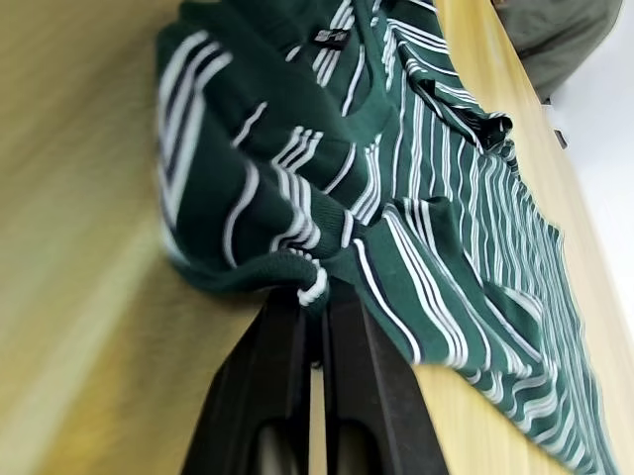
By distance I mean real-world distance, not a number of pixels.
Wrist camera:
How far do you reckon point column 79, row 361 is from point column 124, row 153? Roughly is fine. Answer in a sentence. The estimated distance from point column 124, row 153 to point column 79, row 361 is 6 centimetres.
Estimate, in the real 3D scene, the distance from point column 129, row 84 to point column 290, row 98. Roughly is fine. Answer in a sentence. Between point column 129, row 84 and point column 290, row 98, the distance is 5 centimetres.
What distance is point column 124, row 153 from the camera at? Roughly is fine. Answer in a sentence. The depth of point column 124, row 153 is 9 centimetres.
